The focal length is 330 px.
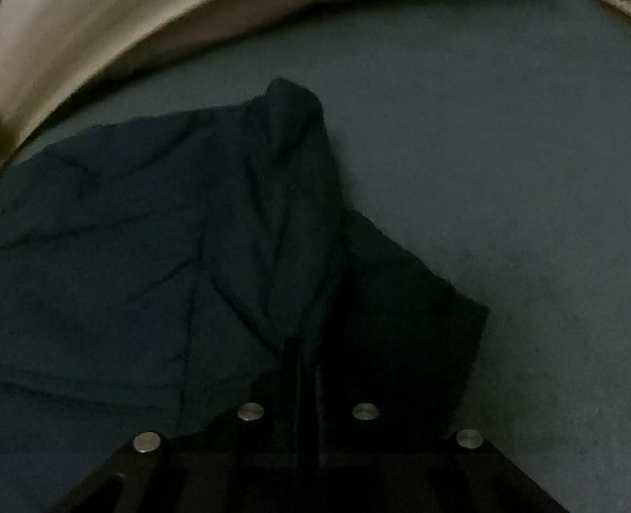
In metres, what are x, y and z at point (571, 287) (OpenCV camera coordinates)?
(0.111, 0.013, 0.114)

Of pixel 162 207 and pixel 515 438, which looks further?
pixel 162 207

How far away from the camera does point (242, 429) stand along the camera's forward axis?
0.259ft

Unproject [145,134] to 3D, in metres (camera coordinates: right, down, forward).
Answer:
(-0.103, -0.075, 0.176)

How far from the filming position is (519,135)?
158mm

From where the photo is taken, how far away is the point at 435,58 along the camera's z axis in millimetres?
208

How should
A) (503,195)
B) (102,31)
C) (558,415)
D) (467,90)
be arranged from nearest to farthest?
(558,415)
(503,195)
(467,90)
(102,31)

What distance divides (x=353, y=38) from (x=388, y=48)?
38 mm

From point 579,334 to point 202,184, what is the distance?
0.199 meters

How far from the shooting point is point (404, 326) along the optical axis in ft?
0.420

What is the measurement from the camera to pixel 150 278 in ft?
0.532

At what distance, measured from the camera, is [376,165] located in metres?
0.169

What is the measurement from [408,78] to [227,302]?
0.185 meters

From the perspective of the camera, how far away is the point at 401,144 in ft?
0.566

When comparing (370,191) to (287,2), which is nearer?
(370,191)

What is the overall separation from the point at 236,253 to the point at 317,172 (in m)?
0.056

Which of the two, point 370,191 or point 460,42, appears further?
point 460,42

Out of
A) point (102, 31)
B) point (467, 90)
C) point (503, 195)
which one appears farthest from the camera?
point (102, 31)

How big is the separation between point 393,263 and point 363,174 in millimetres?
53

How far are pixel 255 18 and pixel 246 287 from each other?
0.310 m

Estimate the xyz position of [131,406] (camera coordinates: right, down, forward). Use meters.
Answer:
(-0.091, 0.075, 0.136)

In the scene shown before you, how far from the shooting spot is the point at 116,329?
15.3 centimetres

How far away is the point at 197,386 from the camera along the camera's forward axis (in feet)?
0.446
